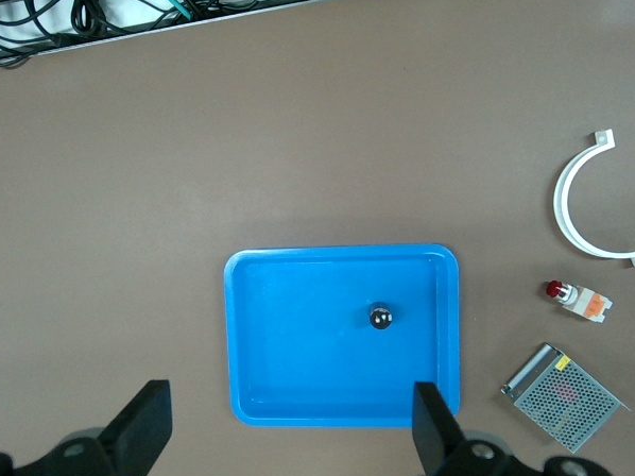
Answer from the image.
[request] Depth to the surface at (x=252, y=377), please. Use mm.
[reply] 627
[request] Report the point-to-point distance between the blue tray at (x=341, y=252) and the surface at (x=323, y=472). Use mm.
[reply] 347
[request] How long would a straight line from the surface at (x=616, y=289) to the surface at (x=227, y=269) be? Use mm.
[reply] 563
[request] Estimate how far the surface at (x=105, y=12) lies from the surface at (x=125, y=36) in the physical scene. Use mm.
[reply] 57
[request] I want to know how far the blue tray at (x=341, y=252) is from the camera. Use mm.
[reply] 595
